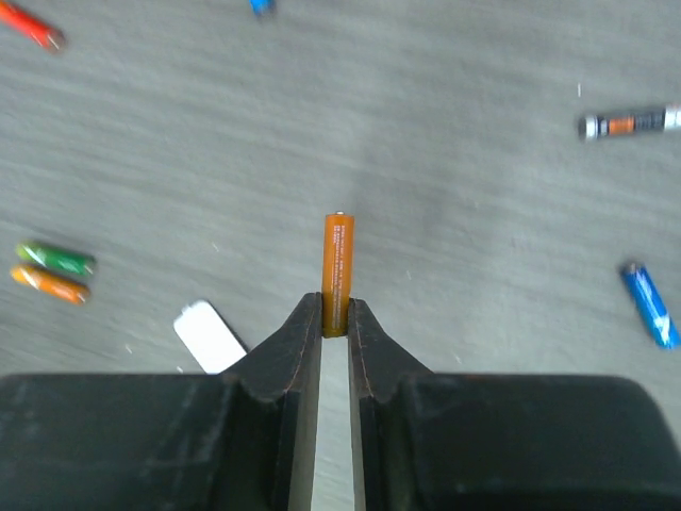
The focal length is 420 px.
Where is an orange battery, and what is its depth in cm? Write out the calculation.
Position in the image: (337, 272)
Edge pixels: (334, 337), (340, 212)
Size in pixels = sqrt((340 - 334)^2 + (337 - 212)^2) = 125 px
True size: about 4.3 cm
Depth = focal length * true size / size in pixels = 420 * 4.3 / 125 = 14.4 cm
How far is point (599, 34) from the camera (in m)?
0.188
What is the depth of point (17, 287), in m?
0.250
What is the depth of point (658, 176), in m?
0.194
